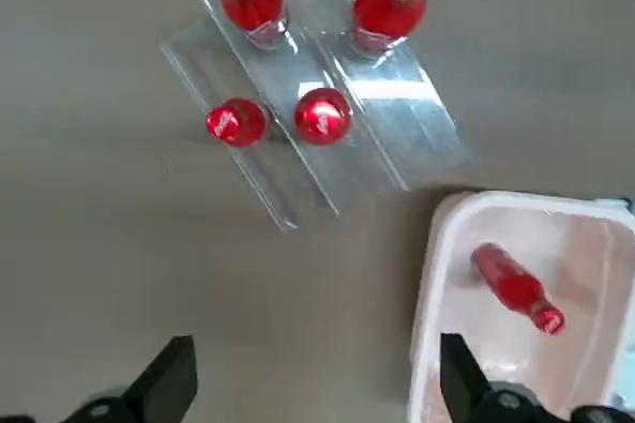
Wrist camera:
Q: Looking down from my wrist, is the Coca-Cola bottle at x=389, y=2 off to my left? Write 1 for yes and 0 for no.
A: 0
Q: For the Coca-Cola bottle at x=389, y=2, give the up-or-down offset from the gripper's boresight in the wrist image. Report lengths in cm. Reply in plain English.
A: To bring the jaws onto the Coca-Cola bottle at x=389, y=2 vertically in the wrist view, the gripper should travel 16.0 centimetres up.
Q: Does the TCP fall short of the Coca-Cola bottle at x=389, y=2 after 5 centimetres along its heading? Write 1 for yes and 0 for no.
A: 1
